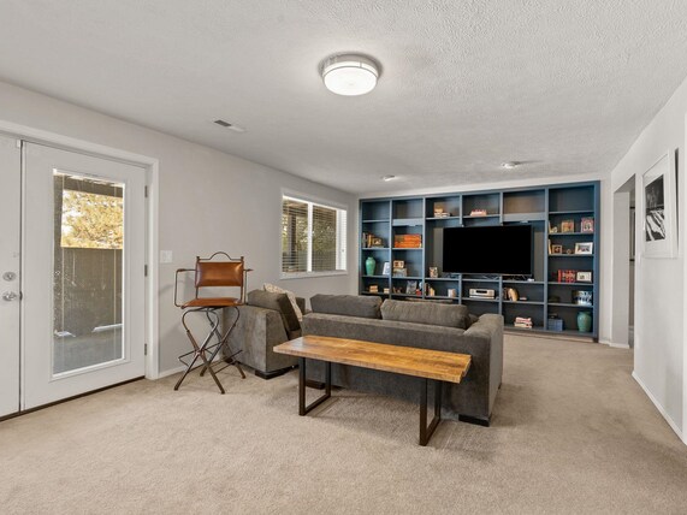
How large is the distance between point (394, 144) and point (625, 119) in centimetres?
203

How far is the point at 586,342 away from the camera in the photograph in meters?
4.97

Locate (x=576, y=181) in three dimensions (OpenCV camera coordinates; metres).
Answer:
(3.33, -1.09, 5.08)

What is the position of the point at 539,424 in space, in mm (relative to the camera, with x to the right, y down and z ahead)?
(1396, 1185, 2539)

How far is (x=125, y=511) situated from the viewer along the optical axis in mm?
1720

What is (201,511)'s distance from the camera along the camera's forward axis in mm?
1715

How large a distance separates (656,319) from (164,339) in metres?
4.32

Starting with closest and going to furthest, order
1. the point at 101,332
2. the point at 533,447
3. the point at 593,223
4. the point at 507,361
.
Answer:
the point at 533,447 < the point at 101,332 < the point at 507,361 < the point at 593,223

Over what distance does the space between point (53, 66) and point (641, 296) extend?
4.86 m

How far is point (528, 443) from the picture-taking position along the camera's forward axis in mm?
2277

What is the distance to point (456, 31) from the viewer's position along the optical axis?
1883 mm

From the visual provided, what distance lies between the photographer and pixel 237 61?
7.34 ft

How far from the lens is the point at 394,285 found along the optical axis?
6899mm

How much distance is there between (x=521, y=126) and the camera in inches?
127

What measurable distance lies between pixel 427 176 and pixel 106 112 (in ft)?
12.8

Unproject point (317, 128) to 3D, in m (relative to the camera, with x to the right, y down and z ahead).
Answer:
(-0.24, -1.19, 3.37)

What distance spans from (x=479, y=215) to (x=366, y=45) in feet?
14.4

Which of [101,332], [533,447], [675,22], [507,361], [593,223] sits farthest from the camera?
[593,223]

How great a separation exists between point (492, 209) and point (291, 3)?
5067 mm

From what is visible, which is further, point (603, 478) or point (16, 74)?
point (16, 74)

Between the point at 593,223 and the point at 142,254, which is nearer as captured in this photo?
the point at 142,254

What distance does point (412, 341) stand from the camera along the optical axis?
8.86 feet

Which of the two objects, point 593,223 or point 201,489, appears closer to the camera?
point 201,489
